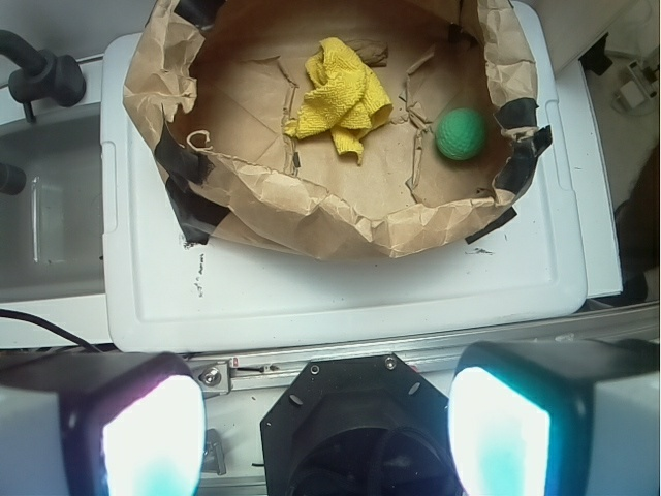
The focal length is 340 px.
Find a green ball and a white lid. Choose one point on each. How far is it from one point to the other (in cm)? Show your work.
Green ball: pixel (460, 135), depth ~ 26.3 cm
White lid: pixel (310, 300), depth ~ 28.5 cm
Difference across the image ~ 17.6 cm
Depth difference = 28.5 - 26.3 = 2.2 cm
Straight-line distance = sqrt(difference across the image**2 + depth difference**2) = sqrt(17.6**2 + 2.2**2) = 17.7 cm
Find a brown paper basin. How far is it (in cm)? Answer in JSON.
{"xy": [310, 216], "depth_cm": 18.0}
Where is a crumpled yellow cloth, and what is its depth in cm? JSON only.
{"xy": [339, 95], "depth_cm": 24.8}
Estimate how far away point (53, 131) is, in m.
0.32
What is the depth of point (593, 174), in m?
0.29
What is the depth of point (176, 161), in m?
0.19
